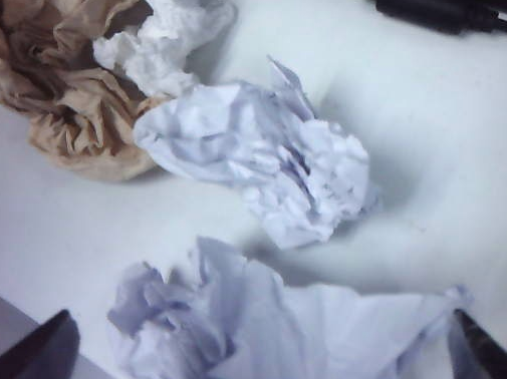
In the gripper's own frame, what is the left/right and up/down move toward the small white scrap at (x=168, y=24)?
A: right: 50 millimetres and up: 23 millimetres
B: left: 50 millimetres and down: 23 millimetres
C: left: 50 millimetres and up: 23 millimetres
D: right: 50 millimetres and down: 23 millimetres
C: left: 50 millimetres and up: 23 millimetres
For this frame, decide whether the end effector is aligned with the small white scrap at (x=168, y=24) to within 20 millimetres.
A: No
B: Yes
A: No
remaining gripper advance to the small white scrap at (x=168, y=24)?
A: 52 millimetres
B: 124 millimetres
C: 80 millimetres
B: 124 millimetres
